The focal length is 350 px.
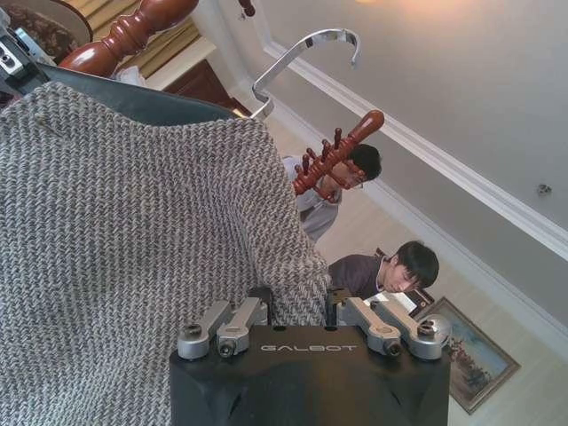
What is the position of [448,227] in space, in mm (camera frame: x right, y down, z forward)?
(1685, 117, 3466)

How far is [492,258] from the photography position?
3.180 metres

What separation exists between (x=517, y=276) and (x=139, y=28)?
11.282 feet

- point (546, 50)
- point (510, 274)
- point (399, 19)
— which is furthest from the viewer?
point (510, 274)

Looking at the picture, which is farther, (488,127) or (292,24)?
(292,24)

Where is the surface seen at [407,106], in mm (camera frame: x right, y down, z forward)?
(1057, -903, 2868)

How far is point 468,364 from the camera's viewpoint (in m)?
3.079

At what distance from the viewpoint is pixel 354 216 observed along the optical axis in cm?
398.2

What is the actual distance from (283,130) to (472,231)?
2770 millimetres

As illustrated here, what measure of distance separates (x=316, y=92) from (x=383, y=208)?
1496mm

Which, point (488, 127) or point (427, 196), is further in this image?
point (427, 196)

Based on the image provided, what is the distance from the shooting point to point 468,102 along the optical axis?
2.289 metres

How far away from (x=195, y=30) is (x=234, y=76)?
0.840 m

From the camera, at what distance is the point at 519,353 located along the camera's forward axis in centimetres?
302.0

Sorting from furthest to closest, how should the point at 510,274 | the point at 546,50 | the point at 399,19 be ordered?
the point at 510,274, the point at 399,19, the point at 546,50

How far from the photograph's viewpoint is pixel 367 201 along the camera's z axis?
4034mm

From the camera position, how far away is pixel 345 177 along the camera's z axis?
156.9 centimetres

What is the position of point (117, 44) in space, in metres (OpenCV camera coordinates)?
(-0.346, -0.365, 0.735)

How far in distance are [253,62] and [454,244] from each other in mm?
3504

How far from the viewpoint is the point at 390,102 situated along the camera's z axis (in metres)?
3.033

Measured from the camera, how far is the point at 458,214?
10.260ft

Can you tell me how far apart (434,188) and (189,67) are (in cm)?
357.8
